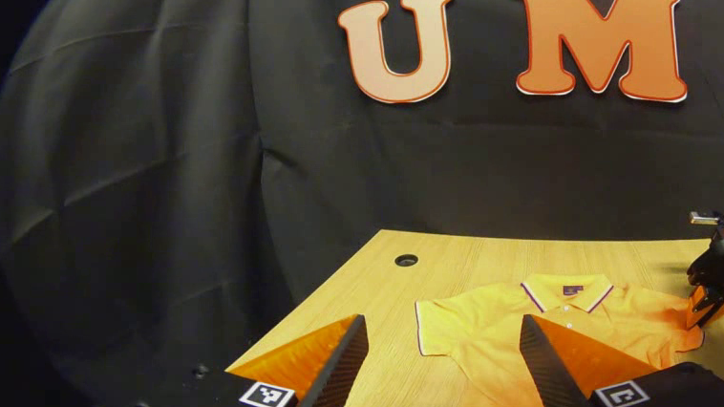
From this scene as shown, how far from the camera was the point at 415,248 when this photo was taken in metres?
0.774

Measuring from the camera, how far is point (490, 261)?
25.51 inches

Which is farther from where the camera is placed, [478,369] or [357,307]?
[357,307]

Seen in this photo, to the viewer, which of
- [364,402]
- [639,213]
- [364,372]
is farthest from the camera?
[639,213]

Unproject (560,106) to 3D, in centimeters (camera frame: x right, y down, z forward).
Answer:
(38.5, -22.4, 48.6)

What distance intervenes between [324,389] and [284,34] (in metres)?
0.931

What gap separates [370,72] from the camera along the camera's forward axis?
67.3 cm

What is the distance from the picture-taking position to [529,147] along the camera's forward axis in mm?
570

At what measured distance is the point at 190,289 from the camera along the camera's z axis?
69.9cm

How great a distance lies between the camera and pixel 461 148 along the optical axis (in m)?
0.657

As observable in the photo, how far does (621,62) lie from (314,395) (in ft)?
2.240

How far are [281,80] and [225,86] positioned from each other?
173 millimetres

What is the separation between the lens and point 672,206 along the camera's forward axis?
1.354ft

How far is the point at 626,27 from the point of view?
1.042ft

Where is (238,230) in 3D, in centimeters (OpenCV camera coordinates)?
(-36.5, 9.0, 83.7)

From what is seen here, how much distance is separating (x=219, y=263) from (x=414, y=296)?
21.40 inches

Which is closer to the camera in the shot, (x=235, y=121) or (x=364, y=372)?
(x=364, y=372)

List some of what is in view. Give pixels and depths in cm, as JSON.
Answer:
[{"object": "shirt", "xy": [509, 335], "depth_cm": 40.6}]
